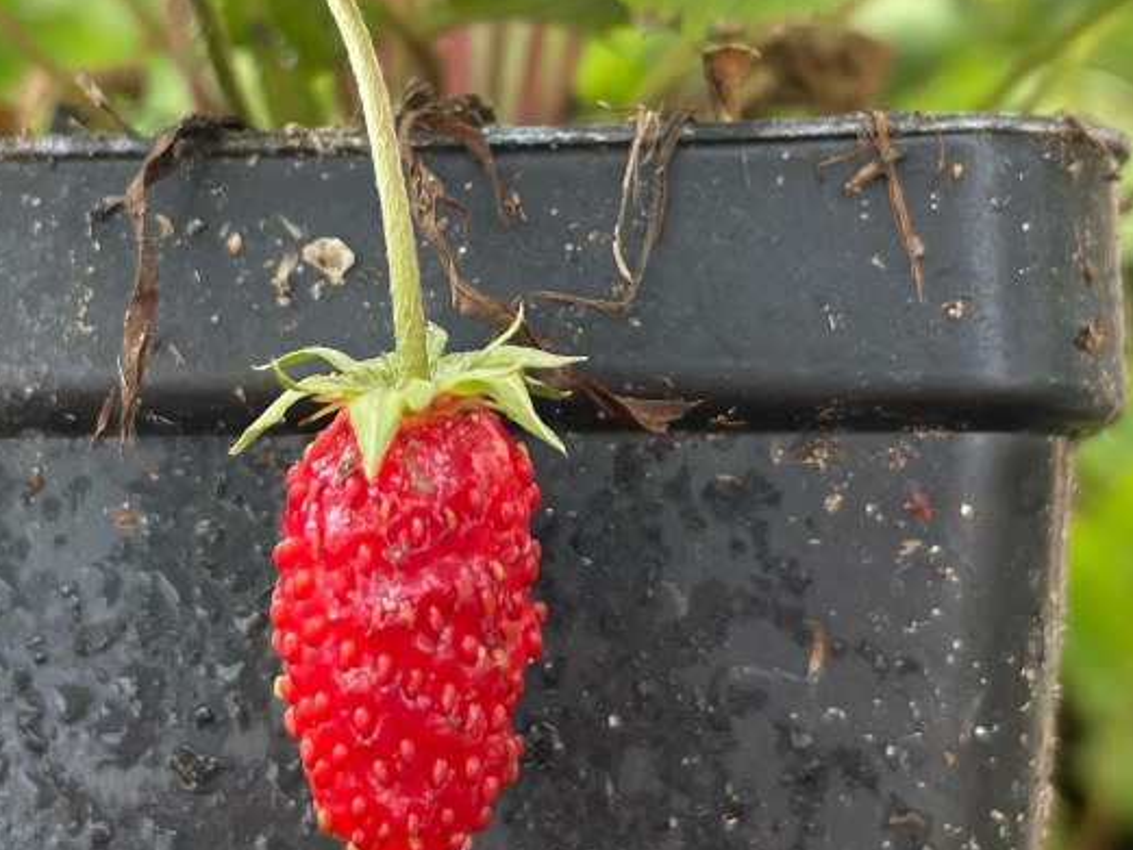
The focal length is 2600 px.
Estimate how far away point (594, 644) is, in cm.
12.8
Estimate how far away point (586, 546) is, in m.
0.127
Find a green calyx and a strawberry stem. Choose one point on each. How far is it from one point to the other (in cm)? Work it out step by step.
Green calyx: pixel (414, 388), depth ≈ 10.9 cm
Strawberry stem: pixel (370, 111), depth ≈ 11.3 cm
Offset across the image ≈ 1.2 cm
Depth offset = 11.3 - 10.9 = 0.4 cm
Total distance = √(offset across the image² + depth offset²) = √(1.2² + 0.4²) = 1.3 cm
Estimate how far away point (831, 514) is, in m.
0.126
